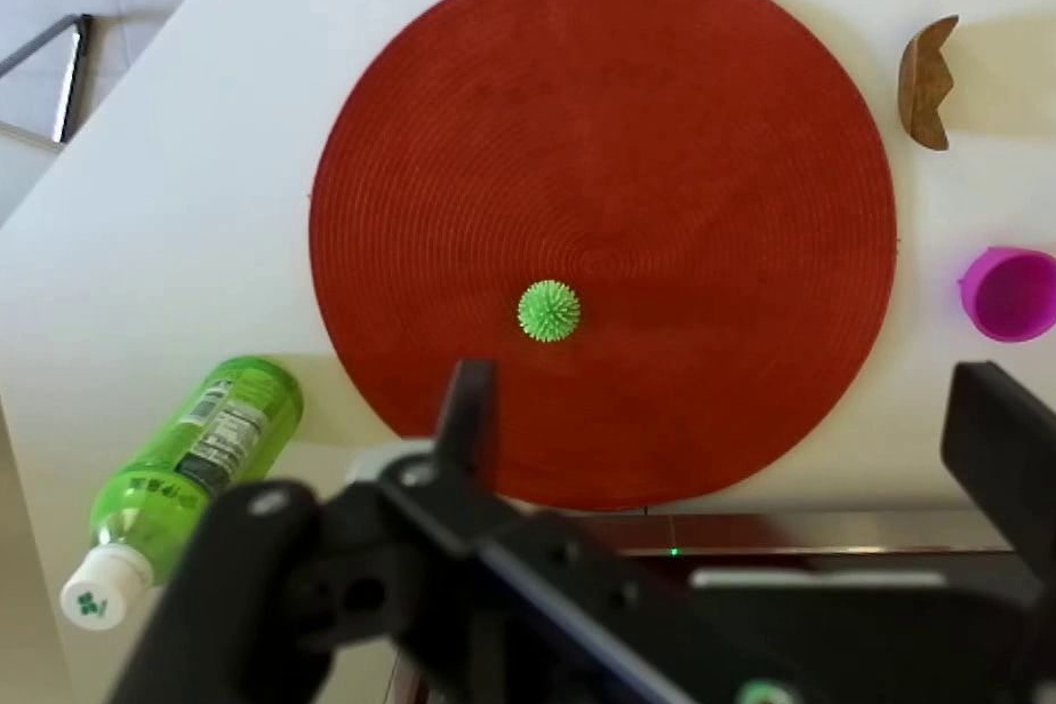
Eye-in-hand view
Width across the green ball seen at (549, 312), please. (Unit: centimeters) Roughly 3.9 cm.
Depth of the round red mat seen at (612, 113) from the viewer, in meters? The depth is 0.509 m.
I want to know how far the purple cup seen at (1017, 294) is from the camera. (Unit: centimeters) That's 52.5 cm.
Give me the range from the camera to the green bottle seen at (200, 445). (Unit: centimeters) It's roughly 46.4 cm from the lens.
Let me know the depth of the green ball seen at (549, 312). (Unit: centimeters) It's about 51.4 cm away.
